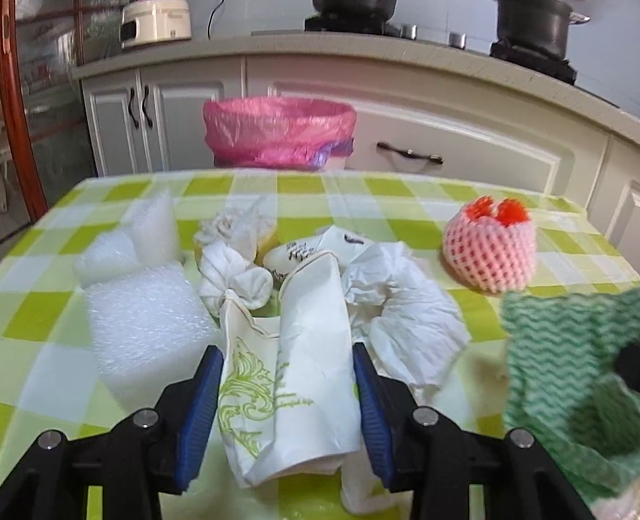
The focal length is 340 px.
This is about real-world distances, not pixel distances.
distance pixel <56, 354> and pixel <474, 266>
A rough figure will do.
Approximately 32 cm.
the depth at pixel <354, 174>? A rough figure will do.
Approximately 45 cm.
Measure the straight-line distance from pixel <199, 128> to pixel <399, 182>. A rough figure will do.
Approximately 58 cm.
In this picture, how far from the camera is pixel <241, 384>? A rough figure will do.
Approximately 11 cm.
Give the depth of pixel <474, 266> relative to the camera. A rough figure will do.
Approximately 25 cm.
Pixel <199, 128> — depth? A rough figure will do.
Approximately 78 cm.
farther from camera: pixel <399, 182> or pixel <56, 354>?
Pixel <399, 182>.
